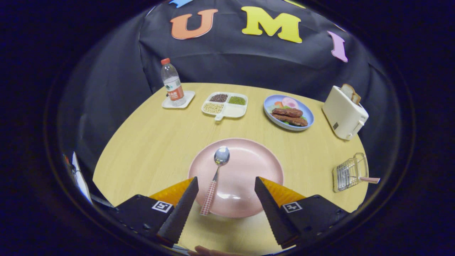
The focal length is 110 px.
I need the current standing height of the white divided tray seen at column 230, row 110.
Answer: Around 23 mm.
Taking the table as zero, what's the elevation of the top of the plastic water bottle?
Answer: Around 223 mm.
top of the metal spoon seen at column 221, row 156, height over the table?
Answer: Around 62 mm.
